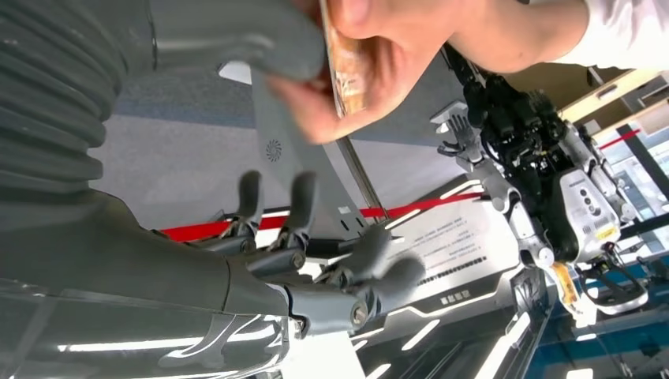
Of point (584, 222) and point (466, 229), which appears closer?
point (584, 222)

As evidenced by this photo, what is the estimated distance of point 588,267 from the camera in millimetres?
1597

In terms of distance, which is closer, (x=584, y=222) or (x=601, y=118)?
(x=584, y=222)

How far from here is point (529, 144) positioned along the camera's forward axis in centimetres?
160.6

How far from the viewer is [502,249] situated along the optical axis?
7.228 meters

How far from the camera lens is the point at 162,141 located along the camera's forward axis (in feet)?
6.305

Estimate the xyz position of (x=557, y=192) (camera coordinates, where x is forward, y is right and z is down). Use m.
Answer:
(1.569, 1.042, -0.008)

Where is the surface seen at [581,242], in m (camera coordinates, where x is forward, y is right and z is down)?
(1.488, 1.095, 0.213)

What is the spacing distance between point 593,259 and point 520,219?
402 millimetres

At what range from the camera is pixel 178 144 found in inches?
79.28

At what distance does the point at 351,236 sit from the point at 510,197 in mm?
813

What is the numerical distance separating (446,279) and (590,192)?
6826mm

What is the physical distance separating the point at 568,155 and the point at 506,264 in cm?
629.0

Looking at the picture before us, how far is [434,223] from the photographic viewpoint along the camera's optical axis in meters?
7.935

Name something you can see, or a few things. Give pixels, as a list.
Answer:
- card (341,55)

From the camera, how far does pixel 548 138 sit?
5.487ft

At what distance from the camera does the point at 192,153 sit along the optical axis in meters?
2.150

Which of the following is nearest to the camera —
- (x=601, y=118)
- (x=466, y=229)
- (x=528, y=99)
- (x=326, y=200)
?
(x=326, y=200)
